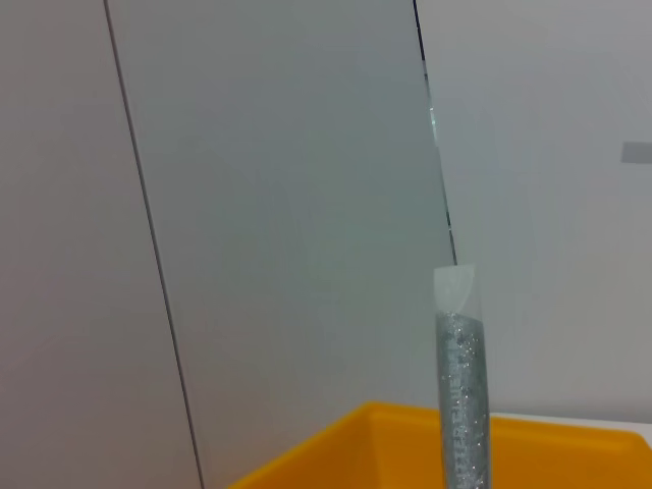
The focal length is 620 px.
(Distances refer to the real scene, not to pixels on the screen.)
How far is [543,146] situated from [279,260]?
331 millimetres

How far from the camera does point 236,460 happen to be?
1.406 feet

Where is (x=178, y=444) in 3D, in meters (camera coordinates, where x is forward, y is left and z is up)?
(0.393, 0.088, -0.124)

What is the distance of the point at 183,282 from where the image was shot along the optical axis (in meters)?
0.41

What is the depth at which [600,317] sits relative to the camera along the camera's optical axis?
646 mm

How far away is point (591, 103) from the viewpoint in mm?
618

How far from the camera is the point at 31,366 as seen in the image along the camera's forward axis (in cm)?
32.8

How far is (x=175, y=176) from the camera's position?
1.369ft

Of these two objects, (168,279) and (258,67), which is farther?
(258,67)

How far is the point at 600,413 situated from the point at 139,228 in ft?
1.73

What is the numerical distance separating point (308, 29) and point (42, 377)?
0.37m

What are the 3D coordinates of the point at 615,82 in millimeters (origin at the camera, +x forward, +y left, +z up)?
(603, -286, 160)

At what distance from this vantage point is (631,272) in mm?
624

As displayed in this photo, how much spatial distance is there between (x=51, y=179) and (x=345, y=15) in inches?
14.18

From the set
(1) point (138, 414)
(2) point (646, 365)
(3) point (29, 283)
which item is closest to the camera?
(3) point (29, 283)

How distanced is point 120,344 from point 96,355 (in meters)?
0.02

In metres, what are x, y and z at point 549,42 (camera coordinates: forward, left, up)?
(0.629, -0.232, 0.206)

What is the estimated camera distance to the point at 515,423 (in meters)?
0.38

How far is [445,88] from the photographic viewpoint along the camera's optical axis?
0.69 m

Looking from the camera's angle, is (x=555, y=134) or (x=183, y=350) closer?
(x=183, y=350)

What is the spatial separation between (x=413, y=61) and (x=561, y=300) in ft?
1.00

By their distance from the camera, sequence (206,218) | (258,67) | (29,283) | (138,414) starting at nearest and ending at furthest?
(29,283) → (138,414) → (206,218) → (258,67)
